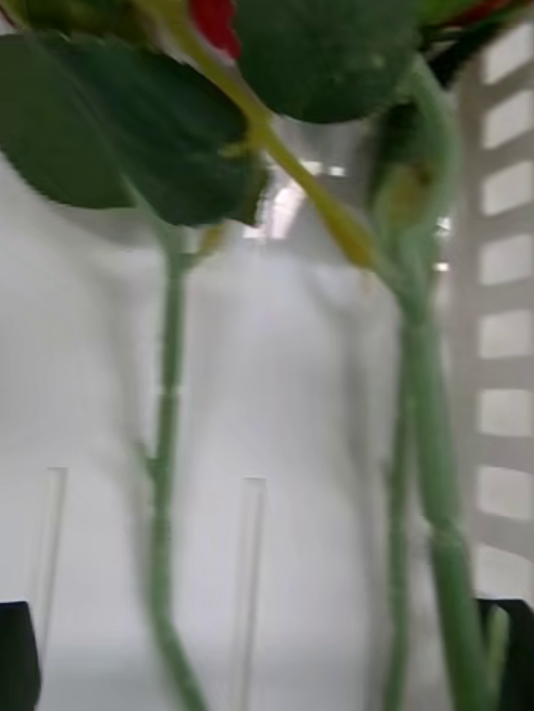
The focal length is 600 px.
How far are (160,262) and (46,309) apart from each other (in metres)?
0.037

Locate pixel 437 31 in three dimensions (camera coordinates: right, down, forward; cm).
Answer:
(5.0, -9.5, 17.2)

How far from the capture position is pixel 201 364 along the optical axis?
0.184 meters

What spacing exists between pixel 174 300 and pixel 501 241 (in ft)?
0.368

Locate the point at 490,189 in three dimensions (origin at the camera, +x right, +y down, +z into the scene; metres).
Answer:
(0.079, -0.059, 0.211)

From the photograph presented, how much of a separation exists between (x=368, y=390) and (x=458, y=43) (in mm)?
111

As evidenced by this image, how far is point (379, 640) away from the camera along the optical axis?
0.194 m

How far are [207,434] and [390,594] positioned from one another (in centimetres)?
7.9

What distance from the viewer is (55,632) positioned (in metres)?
0.165

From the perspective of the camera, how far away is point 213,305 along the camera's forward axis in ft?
0.612

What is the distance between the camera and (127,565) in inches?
6.80

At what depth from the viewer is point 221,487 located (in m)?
0.183

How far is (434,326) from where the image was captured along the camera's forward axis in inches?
8.36

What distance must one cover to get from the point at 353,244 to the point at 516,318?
5.7 centimetres

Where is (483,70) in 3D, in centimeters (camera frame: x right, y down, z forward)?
(8.0, -10.6, 21.9)

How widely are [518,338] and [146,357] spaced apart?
117 millimetres

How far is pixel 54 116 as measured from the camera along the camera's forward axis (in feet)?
0.522

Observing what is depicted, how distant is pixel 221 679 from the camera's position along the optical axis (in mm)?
178
